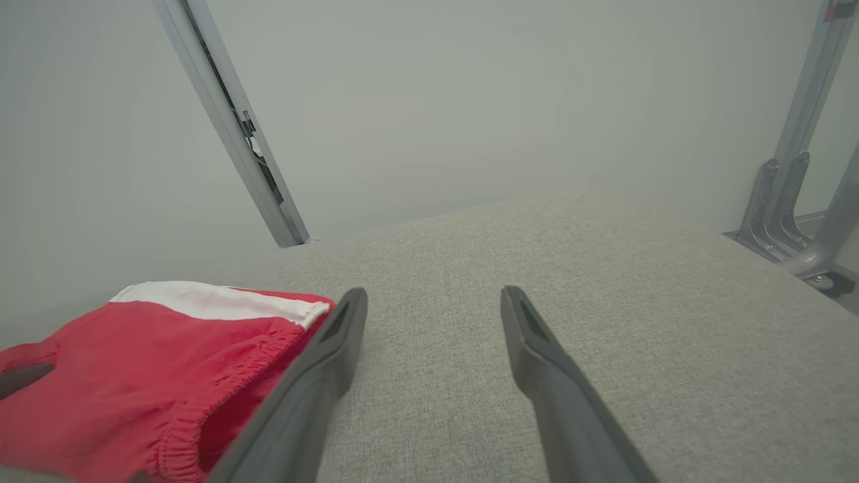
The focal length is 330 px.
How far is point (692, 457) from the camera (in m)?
0.128
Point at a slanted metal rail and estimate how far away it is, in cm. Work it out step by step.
Pixel: (228, 121)
Edges: (214, 128), (253, 111)
Size in the image = sqrt((253 - 214)^2 + (128 - 111)^2) = 43 px
True size ≈ 7.4 cm
Distance = focal length * true size / size in the image = 330 * 7.4 / 43 = 56.8 cm
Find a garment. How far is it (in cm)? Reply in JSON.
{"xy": [134, 376], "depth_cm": 20.2}
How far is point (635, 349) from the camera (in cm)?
17.6
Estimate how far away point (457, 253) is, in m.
0.296
